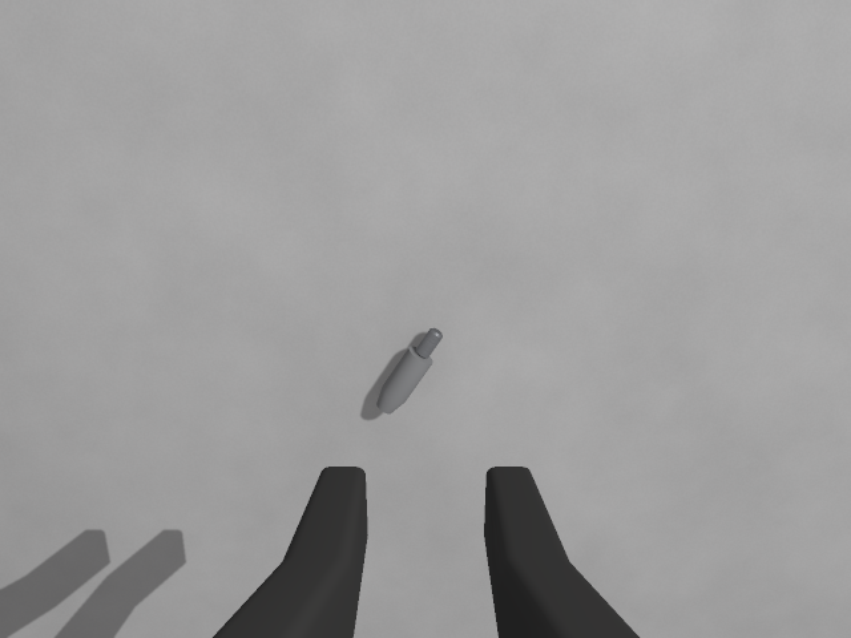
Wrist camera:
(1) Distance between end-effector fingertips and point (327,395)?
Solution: Roughly 12.4 cm
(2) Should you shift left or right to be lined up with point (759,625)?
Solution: Right
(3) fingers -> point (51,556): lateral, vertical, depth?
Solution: Left: 15.7 cm, down: 10.8 cm and forward: 11.4 cm
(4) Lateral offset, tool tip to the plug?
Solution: Left: 0.6 cm
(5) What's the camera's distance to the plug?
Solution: Roughly 21.4 cm
